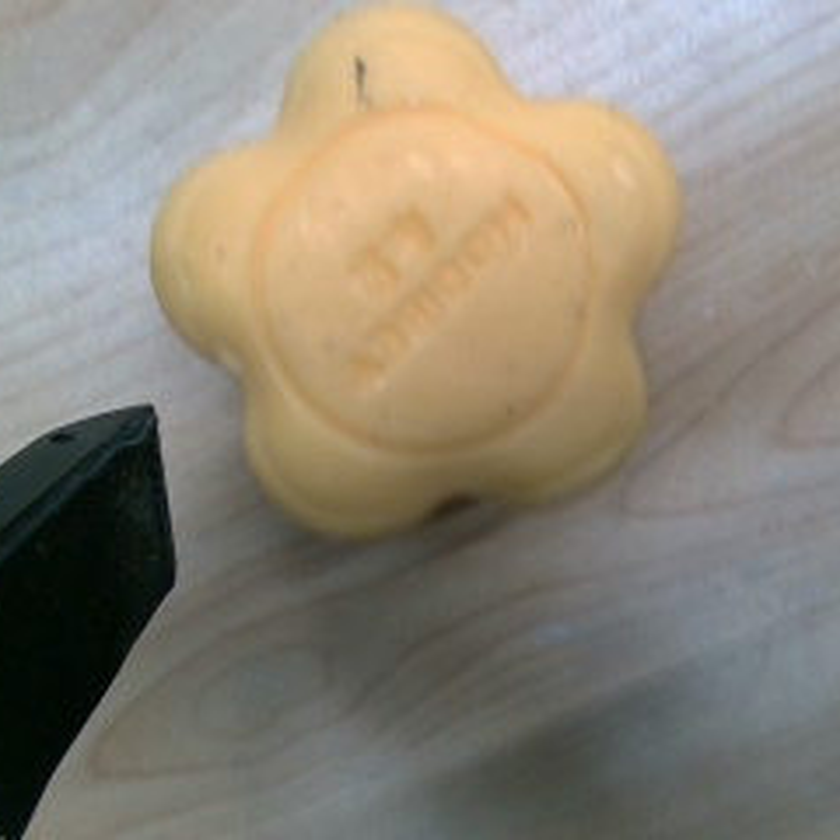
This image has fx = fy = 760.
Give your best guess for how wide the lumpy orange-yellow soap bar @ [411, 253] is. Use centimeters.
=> My estimate is 5.8cm.
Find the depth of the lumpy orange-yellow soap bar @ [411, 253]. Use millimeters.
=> I'd estimate 81mm.
